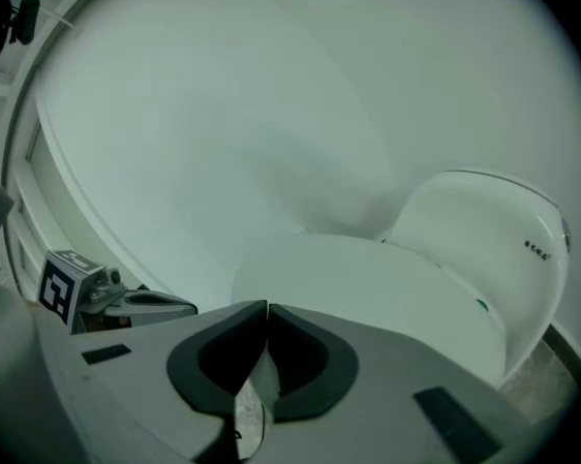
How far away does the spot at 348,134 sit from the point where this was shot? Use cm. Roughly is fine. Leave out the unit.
60
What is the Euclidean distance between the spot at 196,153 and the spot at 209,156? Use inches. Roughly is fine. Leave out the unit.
2
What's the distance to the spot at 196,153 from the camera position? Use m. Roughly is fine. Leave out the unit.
0.51
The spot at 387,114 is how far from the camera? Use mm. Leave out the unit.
470
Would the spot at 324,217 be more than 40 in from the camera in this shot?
no
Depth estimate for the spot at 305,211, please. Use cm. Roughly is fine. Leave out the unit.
69
